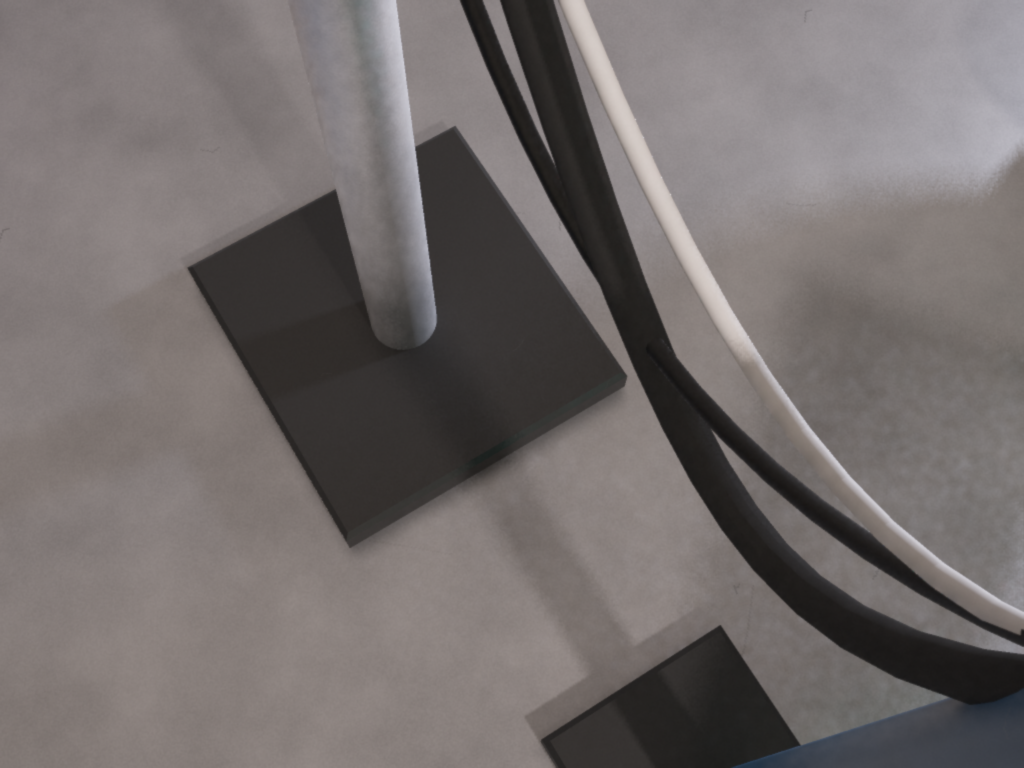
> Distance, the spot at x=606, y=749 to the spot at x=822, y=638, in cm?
roughly 8.7 cm
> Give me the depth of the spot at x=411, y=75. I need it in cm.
roughly 51.9 cm
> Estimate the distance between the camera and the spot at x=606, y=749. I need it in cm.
roughly 41.6 cm
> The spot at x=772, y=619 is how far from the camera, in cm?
roughly 44.6 cm
